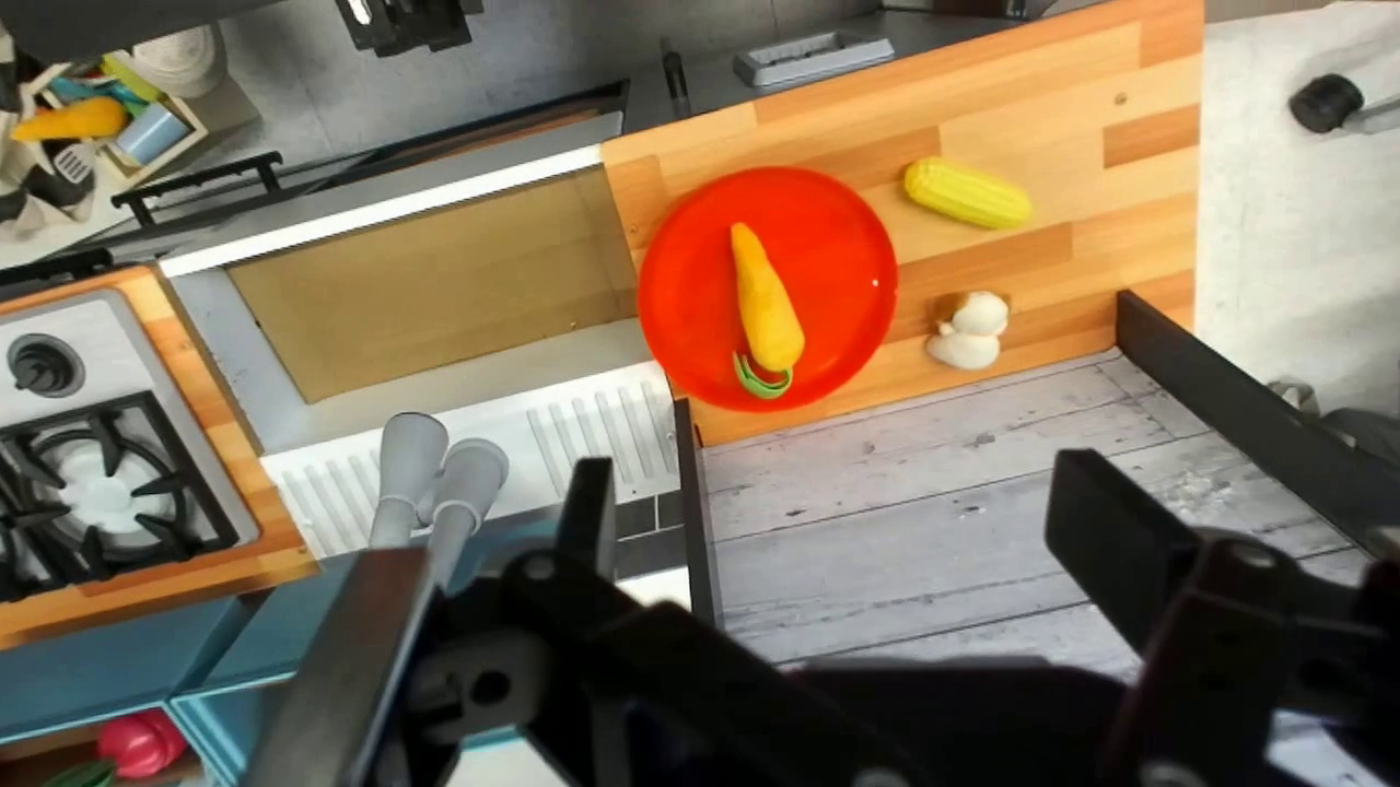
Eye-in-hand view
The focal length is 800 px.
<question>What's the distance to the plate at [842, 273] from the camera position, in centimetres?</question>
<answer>about 56.7 centimetres</answer>
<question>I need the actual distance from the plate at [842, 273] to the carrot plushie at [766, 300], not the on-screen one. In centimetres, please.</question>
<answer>about 6.6 centimetres</answer>
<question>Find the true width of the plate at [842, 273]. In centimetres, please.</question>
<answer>about 18.0 centimetres</answer>
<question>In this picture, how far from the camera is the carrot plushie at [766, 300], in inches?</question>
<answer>about 21.2 inches</answer>
